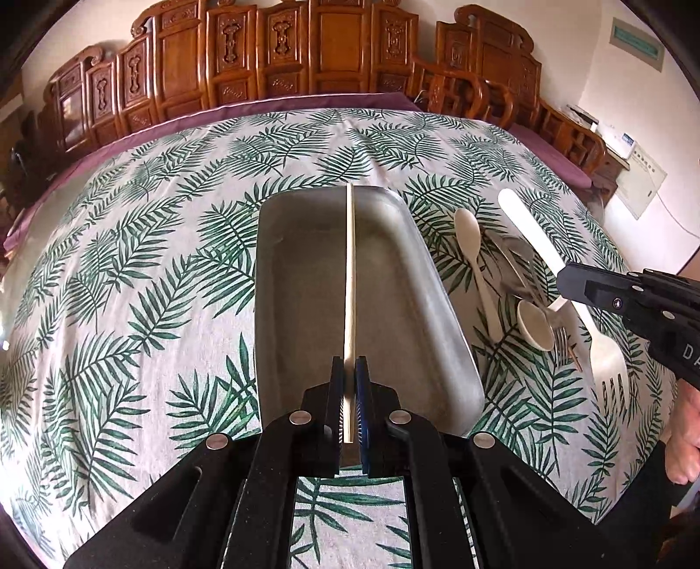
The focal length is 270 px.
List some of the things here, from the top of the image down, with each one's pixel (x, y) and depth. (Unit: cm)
1. wooden armchair: [435, 89], 74.6 cm
2. metal spoon: [467, 231], 26.6 cm
3. metal fork: [524, 251], 28.1 cm
4. metal fork: [521, 289], 24.5 cm
5. metal tray: [409, 333], 21.1 cm

